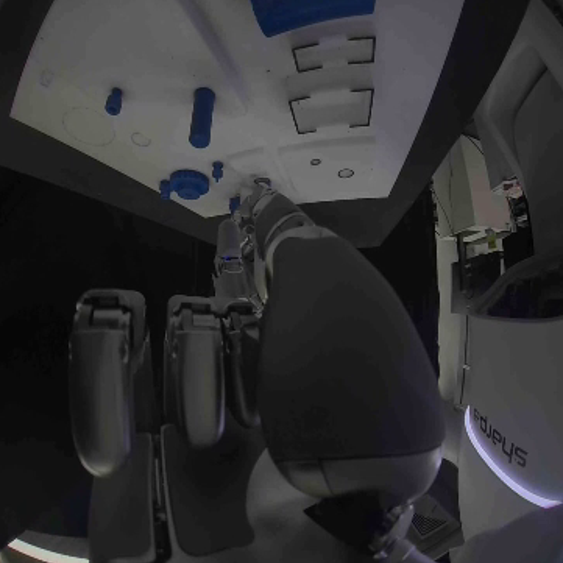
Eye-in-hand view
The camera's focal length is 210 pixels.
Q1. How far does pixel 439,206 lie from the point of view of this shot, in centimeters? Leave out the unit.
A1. 155

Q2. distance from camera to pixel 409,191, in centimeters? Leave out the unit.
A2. 33

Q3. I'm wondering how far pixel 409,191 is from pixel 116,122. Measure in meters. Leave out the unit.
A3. 0.44

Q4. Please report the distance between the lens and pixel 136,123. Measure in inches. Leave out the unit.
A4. 6

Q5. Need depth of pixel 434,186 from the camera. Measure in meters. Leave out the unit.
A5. 1.55

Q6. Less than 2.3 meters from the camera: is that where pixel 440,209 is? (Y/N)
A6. Y.

